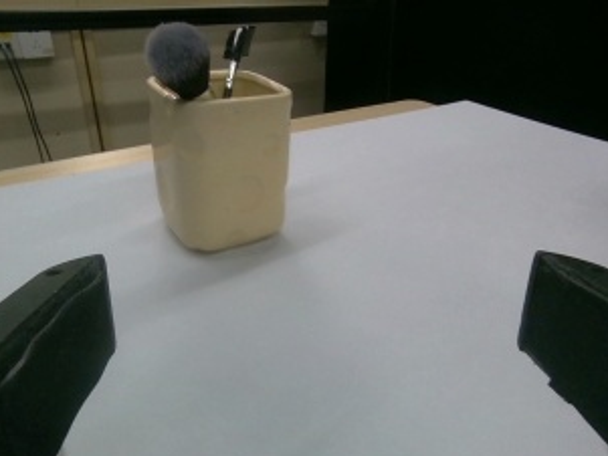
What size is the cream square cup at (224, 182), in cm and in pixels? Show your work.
Actual size ≈ 13.1 cm
Opposite edges: (219, 71), (228, 246)
Size in pixels = √((228 − 219)² + (246 − 71)²) = 175 px
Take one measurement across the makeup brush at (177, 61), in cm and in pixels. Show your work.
Actual size ≈ 3.2 cm
Opposite edges: (146, 61), (209, 61)
Size in pixels = 209 − 146 = 63 px
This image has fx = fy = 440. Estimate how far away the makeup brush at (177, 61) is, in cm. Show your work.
Depth = focal length × actual size ÷ size in pixels = 440 × 3.2 ÷ 63 = 22.3 cm
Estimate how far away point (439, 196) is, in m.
0.406
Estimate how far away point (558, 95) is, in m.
1.015
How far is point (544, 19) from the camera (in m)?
1.007
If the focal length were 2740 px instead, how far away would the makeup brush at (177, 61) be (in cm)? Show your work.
Depth = focal length × actual size ÷ size in pixels = 2740 × 3.2 ÷ 63 = 139.2 cm
